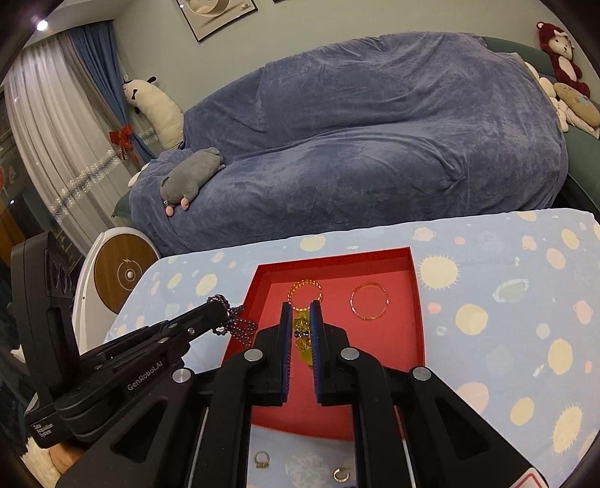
- The spot at pixel (177, 227) is less than 200cm from camera, true? Return a boolean.
= True
- What's the depth of the spot at pixel (136, 142) in this frame (cm)?
= 127.9
- Of the two, the spot at pixel (412, 389) and the spot at pixel (141, 115), which is closest to the camera?
= spot at pixel (412, 389)
- am i right that the spot at pixel (352, 444) is further from camera than the spot at pixel (452, 341)
Return a boolean.
= False
- Report the depth value at the spot at pixel (421, 146). Answer in cm.
= 68.8
- I'd like to know the distance between the spot at pixel (421, 146) and the spot at pixel (452, 341). Answer in cm.
= 71.5
- Distance from the spot at pixel (412, 389) to the spot at pixel (136, 142) (cm)?
= 196.8
